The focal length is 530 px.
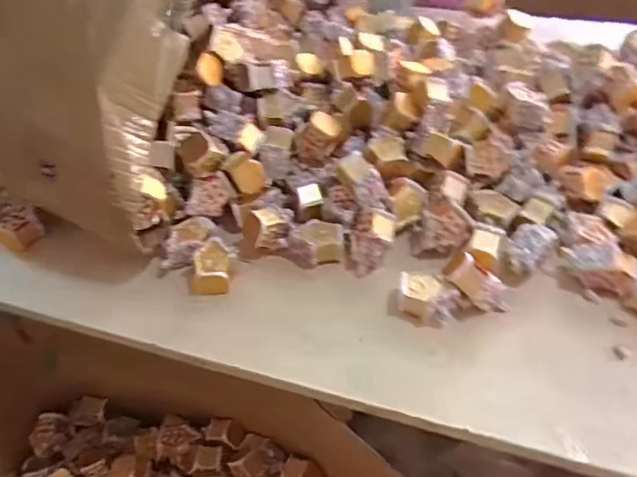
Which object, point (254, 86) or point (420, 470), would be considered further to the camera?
point (420, 470)

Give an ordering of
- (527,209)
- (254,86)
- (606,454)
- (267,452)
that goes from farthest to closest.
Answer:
(267,452)
(254,86)
(527,209)
(606,454)

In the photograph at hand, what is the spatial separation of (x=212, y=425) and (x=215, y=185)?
475mm

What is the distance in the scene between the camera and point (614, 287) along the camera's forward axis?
2.465 ft

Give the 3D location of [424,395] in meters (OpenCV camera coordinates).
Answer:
(0.136, 0.203, 0.681)

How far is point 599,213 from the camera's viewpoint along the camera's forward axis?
827 millimetres

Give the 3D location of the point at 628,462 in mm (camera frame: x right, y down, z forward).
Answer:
(362, 262, 616)

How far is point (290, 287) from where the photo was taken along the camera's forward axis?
822mm

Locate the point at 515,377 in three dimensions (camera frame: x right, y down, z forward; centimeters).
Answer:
(24.9, 17.5, 66.5)

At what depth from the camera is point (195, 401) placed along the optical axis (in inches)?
50.99

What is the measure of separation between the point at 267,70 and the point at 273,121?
0.281ft

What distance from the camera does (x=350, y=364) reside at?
72.5 centimetres

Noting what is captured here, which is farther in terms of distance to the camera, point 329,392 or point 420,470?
point 420,470

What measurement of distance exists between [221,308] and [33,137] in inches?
16.66

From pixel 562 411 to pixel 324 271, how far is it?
378 millimetres

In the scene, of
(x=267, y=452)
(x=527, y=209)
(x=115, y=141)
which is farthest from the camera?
(x=267, y=452)

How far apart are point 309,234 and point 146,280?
256 millimetres

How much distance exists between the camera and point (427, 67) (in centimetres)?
95.0

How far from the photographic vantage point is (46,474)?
1.025 metres

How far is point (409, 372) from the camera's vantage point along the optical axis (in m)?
0.704

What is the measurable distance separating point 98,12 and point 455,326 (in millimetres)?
630

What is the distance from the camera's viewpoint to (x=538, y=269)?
81.2 cm
